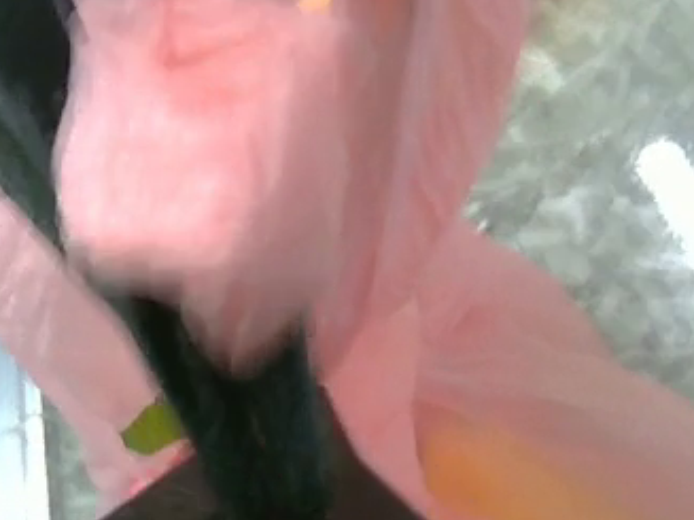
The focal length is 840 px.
Am I right that the spot at 523,484 is closer to the camera than the spot at 298,478, or not? Return JSON.
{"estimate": false}
Am I right that the spot at 561,217 is closer to the camera than the spot at 209,327, or not? Return JSON.
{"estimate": false}
Am I right that the spot at 113,117 is closer to the camera than the spot at 612,141, or not? Return JSON.
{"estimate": true}
Estimate depth: the spot at 238,380. (Unit: cm) Return JSON.
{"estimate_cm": 7.4}
Could you tell me how far apart the spot at 612,141 and the spot at 298,478 really are, in cm? Return JSON.
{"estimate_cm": 28.5}
Find the real distance, not the image one, between the spot at 113,117 and the spot at 209,327. (Unit: cm) Return JSON.
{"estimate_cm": 1.9}
Any idea how far the spot at 561,217 is from the spot at 523,484, in cm? Return JSON.
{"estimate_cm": 11.4}
